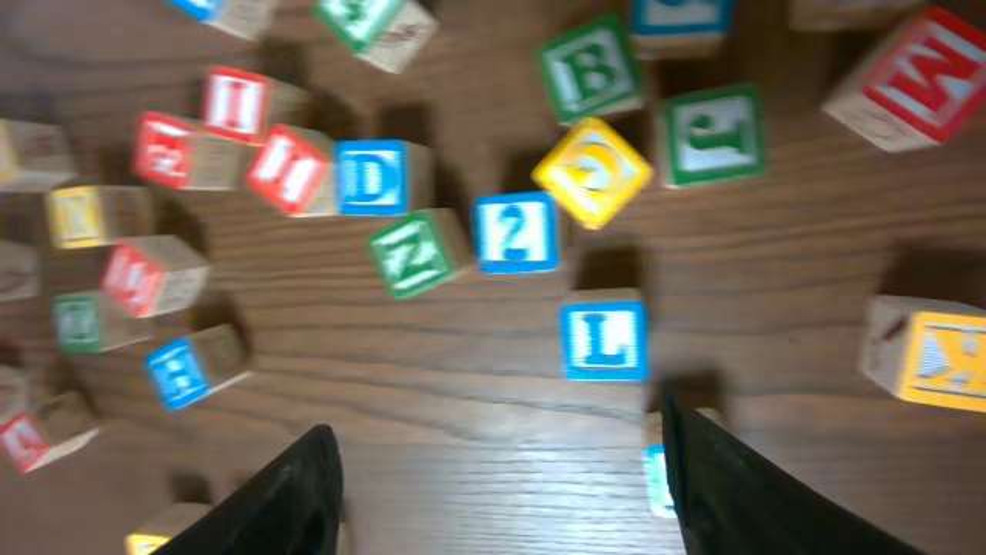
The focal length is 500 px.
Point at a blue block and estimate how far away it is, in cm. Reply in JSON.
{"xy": [518, 244], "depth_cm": 19.0}
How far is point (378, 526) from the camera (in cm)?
26.2
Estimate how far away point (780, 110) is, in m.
0.187
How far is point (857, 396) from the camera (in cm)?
19.3
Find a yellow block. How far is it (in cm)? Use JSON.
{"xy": [73, 205], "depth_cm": 24.8}
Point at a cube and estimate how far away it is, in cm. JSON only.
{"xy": [156, 276], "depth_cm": 24.1}
